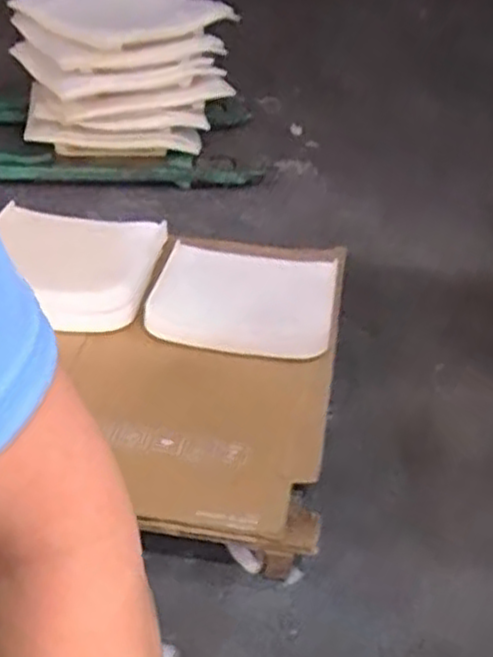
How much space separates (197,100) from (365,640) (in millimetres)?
2060

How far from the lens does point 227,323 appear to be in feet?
6.113

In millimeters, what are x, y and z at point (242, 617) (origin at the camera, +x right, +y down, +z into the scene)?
(-7, 553, 1404)

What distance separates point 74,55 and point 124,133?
30.8 cm

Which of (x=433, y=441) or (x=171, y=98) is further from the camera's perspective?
(x=171, y=98)

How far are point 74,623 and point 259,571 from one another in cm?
125.9

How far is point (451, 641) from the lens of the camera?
56.67 inches

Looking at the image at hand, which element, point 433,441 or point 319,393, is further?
point 433,441

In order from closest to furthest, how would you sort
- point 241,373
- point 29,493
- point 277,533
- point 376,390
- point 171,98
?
point 29,493 → point 277,533 → point 241,373 → point 376,390 → point 171,98

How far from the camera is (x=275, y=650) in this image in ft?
4.445

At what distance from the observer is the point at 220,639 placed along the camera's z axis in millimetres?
1358

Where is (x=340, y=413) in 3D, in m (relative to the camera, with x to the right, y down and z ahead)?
(0.238, 0.216, 1.906)

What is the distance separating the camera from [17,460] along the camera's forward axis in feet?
0.961

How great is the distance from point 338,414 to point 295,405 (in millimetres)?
253

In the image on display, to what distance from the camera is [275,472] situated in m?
1.532

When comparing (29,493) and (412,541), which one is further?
(412,541)

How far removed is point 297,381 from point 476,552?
544mm

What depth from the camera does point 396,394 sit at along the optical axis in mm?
1981

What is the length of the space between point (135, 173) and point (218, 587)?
5.816ft

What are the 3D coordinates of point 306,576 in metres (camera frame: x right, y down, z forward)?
(0.120, 0.494, 1.472)

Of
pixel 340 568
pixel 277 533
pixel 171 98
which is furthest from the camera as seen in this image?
pixel 171 98

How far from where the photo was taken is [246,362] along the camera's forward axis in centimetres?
179.3

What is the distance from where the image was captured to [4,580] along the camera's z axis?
1.059 feet
